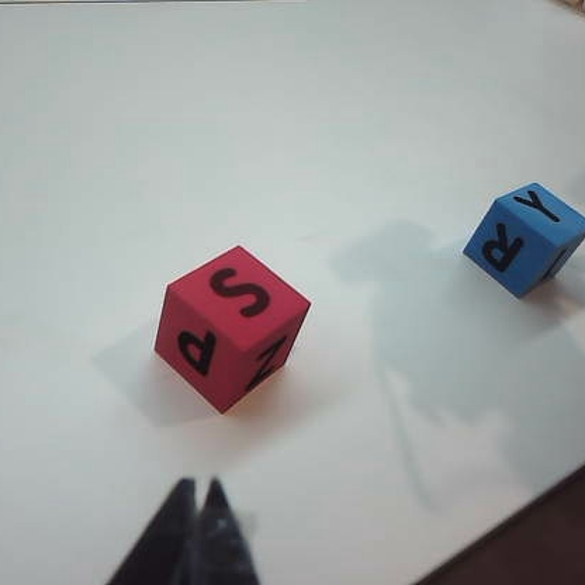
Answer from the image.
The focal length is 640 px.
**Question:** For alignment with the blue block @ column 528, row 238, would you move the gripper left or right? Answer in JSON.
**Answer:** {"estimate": "right"}

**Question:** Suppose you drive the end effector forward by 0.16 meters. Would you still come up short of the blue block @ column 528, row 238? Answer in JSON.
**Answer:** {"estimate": true}

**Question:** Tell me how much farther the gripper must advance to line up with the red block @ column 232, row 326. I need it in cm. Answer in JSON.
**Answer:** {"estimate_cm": 18.0}

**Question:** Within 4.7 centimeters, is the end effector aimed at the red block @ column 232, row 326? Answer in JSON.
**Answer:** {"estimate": false}

